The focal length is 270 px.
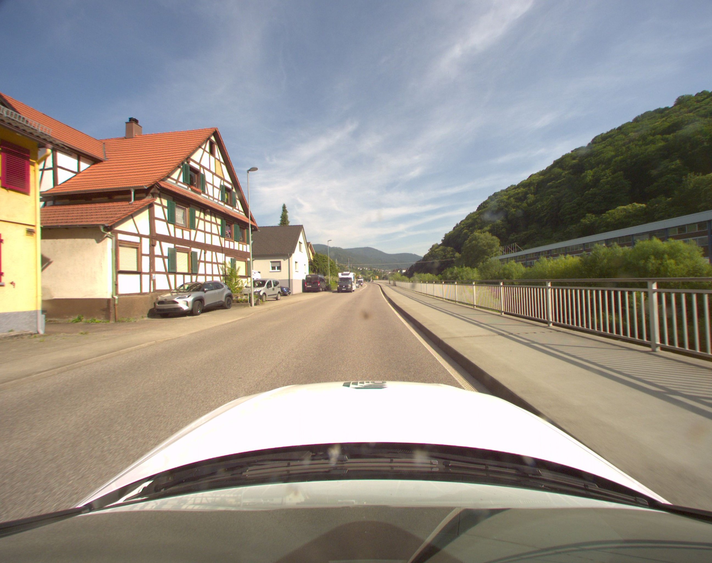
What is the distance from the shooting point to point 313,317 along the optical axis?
11.4 meters

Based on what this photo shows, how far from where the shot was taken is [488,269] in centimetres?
6785

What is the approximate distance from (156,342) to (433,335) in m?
7.08

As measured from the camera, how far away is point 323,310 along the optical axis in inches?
569

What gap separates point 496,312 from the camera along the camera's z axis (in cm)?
996

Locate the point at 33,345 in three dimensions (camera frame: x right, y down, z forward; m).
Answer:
(-8.00, 1.57, 6.52)

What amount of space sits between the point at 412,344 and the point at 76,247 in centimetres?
1371

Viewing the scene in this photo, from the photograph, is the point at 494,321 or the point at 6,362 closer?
the point at 6,362

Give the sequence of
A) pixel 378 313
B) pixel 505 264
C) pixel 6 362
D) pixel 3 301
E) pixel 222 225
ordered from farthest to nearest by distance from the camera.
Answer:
1. pixel 505 264
2. pixel 222 225
3. pixel 378 313
4. pixel 3 301
5. pixel 6 362

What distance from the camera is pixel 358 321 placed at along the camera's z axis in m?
10.2

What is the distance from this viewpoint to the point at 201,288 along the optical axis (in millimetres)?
14495

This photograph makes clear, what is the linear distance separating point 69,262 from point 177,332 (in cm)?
687

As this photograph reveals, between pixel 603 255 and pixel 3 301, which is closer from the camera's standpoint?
pixel 3 301

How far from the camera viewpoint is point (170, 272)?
13.5 meters

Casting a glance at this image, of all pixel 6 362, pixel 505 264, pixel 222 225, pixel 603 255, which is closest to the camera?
pixel 6 362

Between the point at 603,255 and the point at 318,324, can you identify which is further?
the point at 603,255

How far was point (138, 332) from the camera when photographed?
8.25 m

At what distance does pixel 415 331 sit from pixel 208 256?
1415 cm

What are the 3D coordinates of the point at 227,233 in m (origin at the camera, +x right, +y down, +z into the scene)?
(-9.17, -3.15, 18.32)

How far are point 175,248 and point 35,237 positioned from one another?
624cm

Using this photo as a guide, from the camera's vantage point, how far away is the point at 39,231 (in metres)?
7.79

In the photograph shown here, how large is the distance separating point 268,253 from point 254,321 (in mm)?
22831

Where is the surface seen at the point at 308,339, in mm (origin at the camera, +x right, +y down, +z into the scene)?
(-1388, 1574, 7105)
